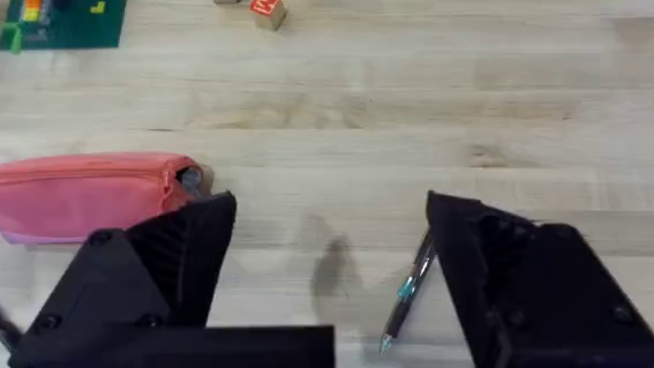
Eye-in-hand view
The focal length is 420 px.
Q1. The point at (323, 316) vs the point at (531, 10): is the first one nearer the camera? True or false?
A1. True

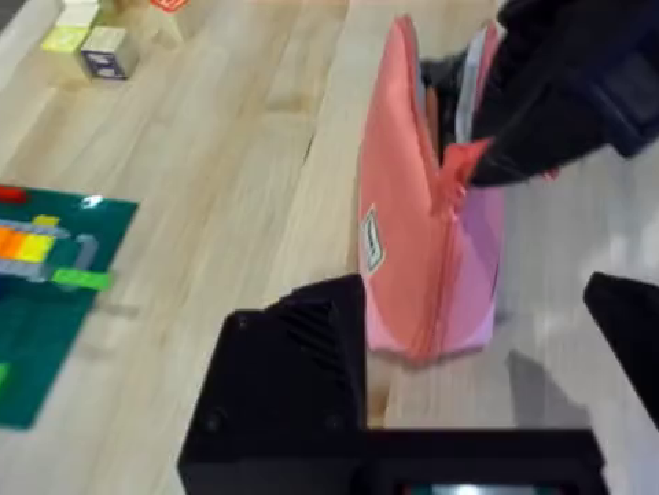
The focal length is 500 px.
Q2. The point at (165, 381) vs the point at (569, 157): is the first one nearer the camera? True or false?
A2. False

